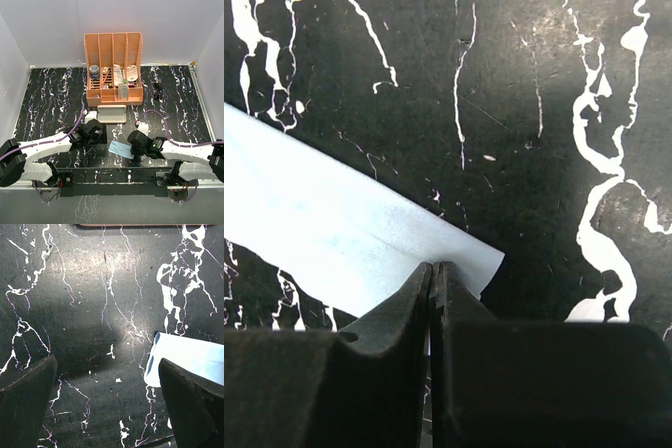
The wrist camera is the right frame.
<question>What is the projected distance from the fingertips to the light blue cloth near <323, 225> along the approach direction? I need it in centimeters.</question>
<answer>Around 2.2 cm</answer>
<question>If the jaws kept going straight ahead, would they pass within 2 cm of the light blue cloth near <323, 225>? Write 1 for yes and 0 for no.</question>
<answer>0</answer>
